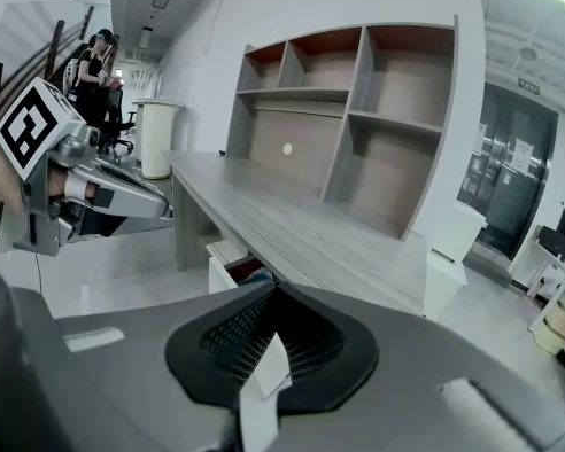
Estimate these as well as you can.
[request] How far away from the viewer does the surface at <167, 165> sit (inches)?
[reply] 56.4 in
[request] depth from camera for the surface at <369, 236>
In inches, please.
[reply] 14.4 in
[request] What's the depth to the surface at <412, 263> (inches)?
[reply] 11.7 in
